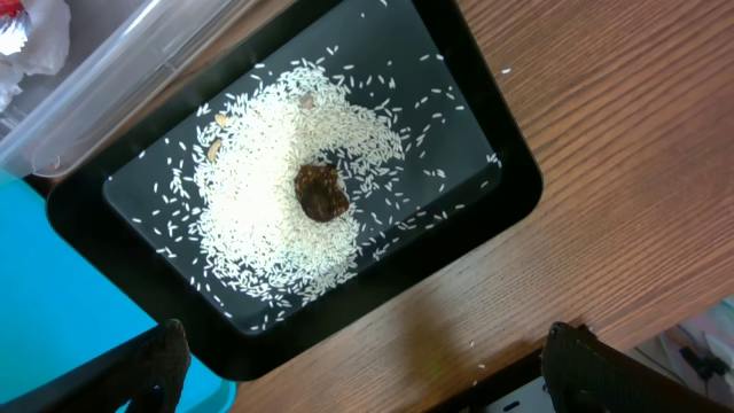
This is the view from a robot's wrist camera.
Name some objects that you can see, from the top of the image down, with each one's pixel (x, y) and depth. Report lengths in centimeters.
- clear plastic container: [123, 53]; 22.1 cm
- black tray: [478, 168]; 27.8 cm
- dark brown dried fruit: [319, 194]; 25.1 cm

